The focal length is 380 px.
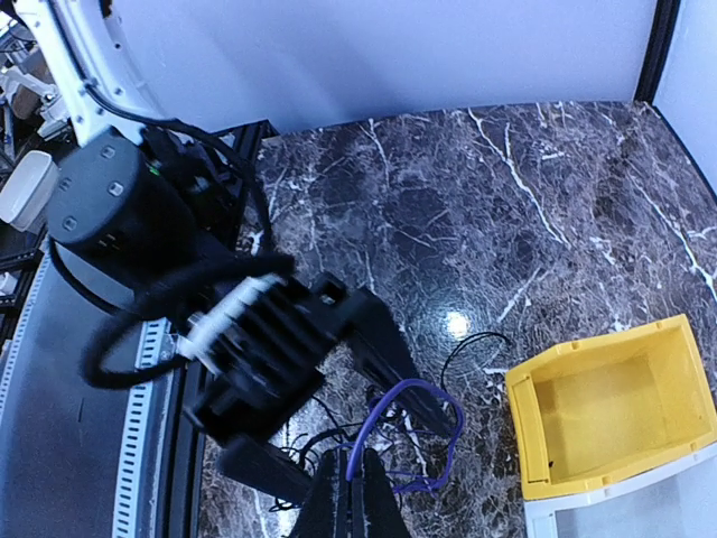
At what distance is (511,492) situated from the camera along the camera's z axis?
11.34 inches

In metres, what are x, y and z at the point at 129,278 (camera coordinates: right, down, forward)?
(-0.102, 0.004, 0.160)

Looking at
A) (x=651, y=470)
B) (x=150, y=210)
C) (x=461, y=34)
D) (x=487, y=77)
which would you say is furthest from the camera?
(x=487, y=77)

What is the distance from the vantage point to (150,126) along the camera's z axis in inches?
8.62

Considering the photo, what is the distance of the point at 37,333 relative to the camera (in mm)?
521

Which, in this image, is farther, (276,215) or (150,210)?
(276,215)

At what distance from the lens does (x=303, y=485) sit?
154 millimetres

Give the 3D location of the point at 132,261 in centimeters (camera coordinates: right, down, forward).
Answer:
(-9.6, -0.4, 15.3)

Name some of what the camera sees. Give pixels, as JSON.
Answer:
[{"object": "dark cable", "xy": [410, 382]}]

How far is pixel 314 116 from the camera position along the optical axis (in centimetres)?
64.3

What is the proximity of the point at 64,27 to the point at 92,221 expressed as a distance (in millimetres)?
188

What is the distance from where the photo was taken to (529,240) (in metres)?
0.417

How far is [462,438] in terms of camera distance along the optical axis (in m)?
0.326

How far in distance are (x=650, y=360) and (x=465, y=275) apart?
23.0 cm

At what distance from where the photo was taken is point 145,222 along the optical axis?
148 millimetres

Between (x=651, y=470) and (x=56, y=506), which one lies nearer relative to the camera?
(x=651, y=470)

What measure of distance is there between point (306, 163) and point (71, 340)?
472 millimetres

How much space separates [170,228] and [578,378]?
370 mm
